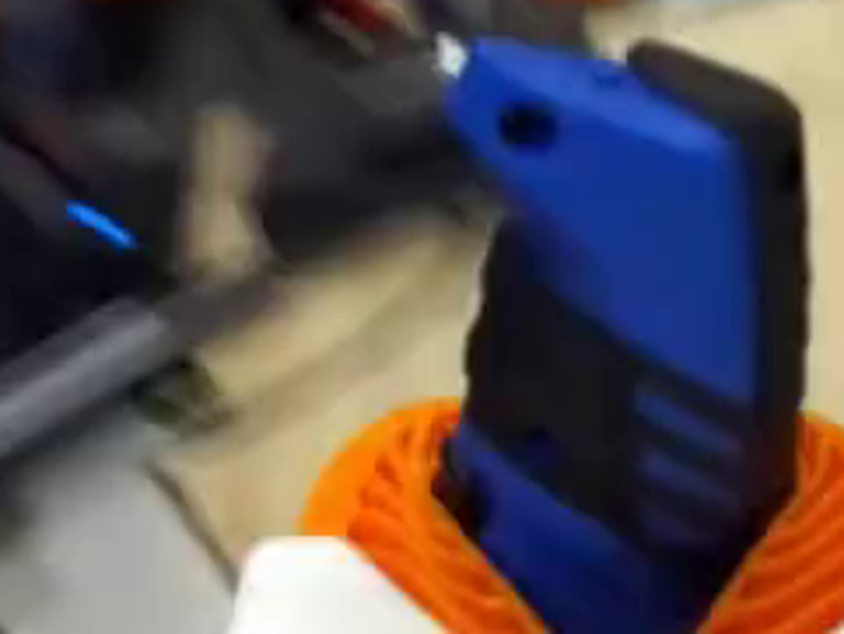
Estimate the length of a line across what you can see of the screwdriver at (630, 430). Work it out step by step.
Actual size: about 4.3 cm
Opposite edges: (462, 426), (798, 435)
Apparent size = sqrt((798 - 462)^2 + (435 - 426)^2) = 336 px
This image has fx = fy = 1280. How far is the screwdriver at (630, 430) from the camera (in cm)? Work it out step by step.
Depth = focal length * actual size / apparent size = 1280 * 4.3 / 336 = 16.4 cm
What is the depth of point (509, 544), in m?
0.164
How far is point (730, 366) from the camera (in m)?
0.149
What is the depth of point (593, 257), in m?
0.152
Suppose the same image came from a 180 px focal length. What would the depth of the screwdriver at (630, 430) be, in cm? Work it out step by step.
Depth = focal length * actual size / apparent size = 180 * 4.3 / 336 = 2.3 cm
